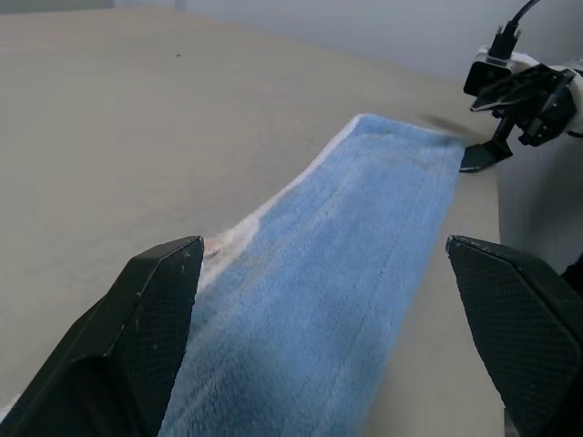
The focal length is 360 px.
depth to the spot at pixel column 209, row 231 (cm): 22.3
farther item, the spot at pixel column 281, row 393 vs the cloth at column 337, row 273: cloth at column 337, row 273
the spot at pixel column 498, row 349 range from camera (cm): 7.8
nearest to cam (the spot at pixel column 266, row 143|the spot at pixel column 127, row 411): spot at pixel column 127, row 411
